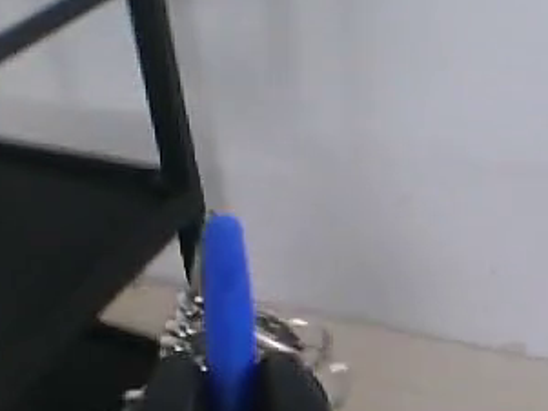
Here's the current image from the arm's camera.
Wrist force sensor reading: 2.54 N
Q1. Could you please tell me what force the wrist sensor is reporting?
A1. The wrist sensor is reporting a force of 2.54 N.

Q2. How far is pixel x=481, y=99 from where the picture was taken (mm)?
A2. The depth is 567 millimeters.

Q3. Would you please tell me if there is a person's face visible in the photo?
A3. No, there isn't.

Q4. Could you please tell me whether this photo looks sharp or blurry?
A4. The photo looks soft and rather blurry.

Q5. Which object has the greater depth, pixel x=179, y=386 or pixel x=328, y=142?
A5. Pixel x=328, y=142 is further away.

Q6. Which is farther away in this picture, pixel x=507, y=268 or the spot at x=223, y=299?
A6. Pixel x=507, y=268, it's more distant.

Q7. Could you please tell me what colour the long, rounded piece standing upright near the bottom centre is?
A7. Bright blue

